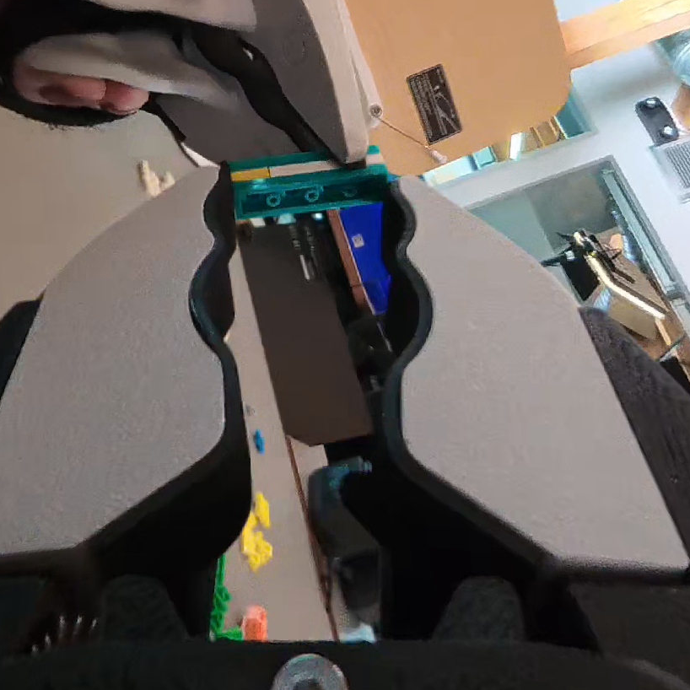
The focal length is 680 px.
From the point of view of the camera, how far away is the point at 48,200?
0.281 meters

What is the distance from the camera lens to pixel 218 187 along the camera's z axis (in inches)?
4.63

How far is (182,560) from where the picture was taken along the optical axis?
0.076 meters

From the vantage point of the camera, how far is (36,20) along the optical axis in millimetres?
139

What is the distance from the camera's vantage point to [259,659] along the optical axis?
57 millimetres

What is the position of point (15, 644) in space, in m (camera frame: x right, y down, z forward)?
(-0.028, 0.024, 0.061)

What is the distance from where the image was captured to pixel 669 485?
7.5 centimetres

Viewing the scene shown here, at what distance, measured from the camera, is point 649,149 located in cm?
413.6

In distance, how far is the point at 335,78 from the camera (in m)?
0.132

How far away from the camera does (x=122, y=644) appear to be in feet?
0.190
